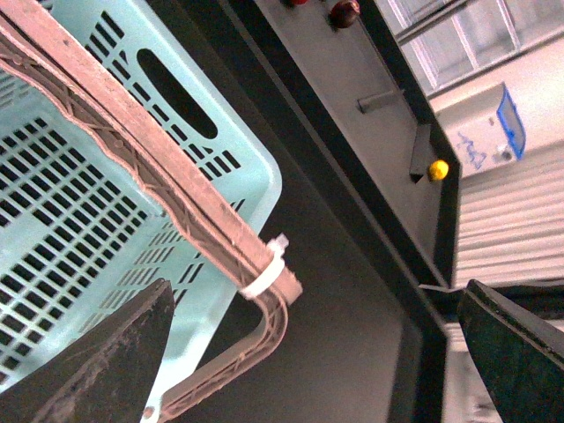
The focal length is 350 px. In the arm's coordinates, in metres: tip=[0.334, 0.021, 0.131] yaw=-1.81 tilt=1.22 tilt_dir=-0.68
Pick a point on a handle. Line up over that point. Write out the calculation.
Handle: at (221, 256)
Where the gripper would land: left of the image
Gap right in the image ≈ 0.024 m
Gap up in the image ≈ 0.034 m
Image right, in the arm's axes = (cos(yaw), sin(yaw)) = (cos(-1.81), sin(-1.81)) = (-0.237, -0.972)
Image up, in the arm's axes = (-sin(yaw), cos(yaw)) = (0.972, -0.237)
Move = gap right × image right + gap up × image up = 0.024 × (-0.237, -0.972) + 0.034 × (0.972, -0.237) = (0.027, -0.031) m
Target = tip + move = (0.334, 0.021) + (0.027, -0.031) = (0.361, -0.010) m
Distance to move = √(0.027² + (-0.031)²) = 0.041 m
Already lined up (within 0.02 m)? 0.041 ≥ 0.02, so no
